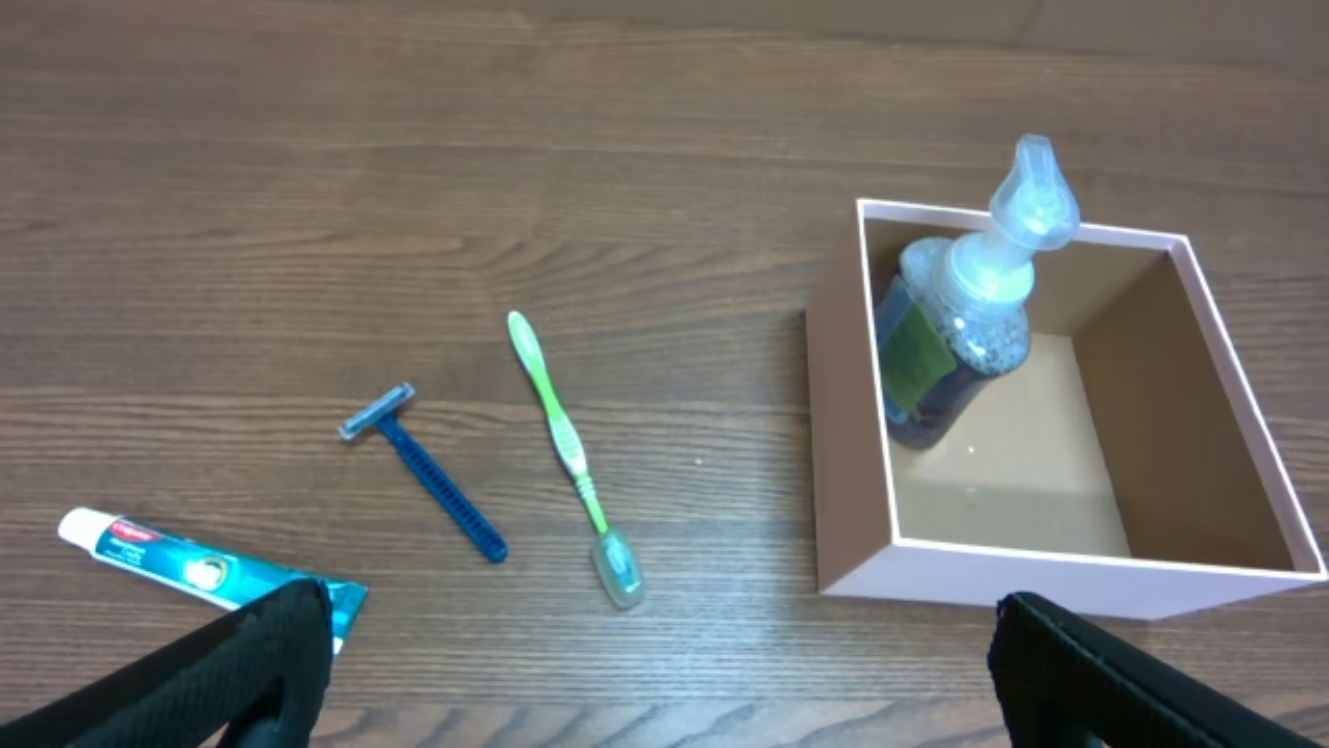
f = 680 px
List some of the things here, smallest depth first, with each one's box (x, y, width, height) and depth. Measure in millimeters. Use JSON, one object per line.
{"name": "toothpaste tube", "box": [58, 507, 310, 147], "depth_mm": 315}
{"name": "green toothbrush", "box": [509, 312, 137, 297], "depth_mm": 332}
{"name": "blue razor", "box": [338, 382, 169, 181], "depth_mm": 366}
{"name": "open cardboard box", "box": [806, 199, 521, 420], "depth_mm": 385}

